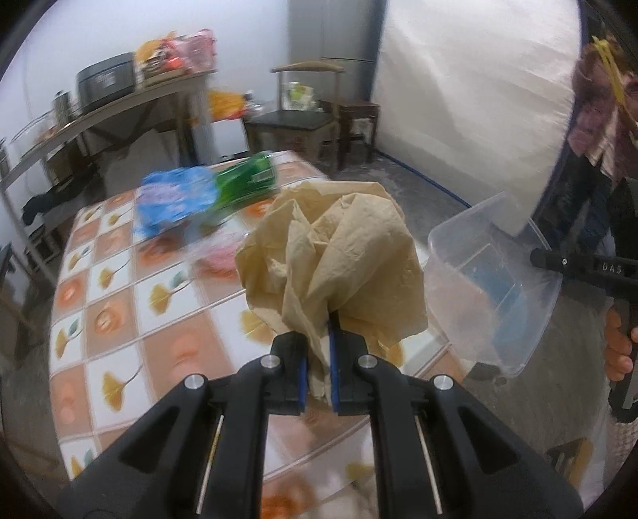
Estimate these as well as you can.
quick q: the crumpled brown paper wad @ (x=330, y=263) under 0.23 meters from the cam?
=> Yep
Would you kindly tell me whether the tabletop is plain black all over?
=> No, the tabletop has a pattern of light and brownish-orange squares.
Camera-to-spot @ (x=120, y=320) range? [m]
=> The depth is 0.232 meters.
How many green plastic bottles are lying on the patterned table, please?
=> There is one green plastic bottle on the table.
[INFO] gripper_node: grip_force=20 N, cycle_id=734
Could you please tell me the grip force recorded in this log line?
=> The recorded grip force is 20 N.
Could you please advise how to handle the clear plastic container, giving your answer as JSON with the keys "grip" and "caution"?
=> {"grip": "Hold it gently by the rim or a side wall", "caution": "Avoid squeezing hard, as thin plastic can bend or crack"}
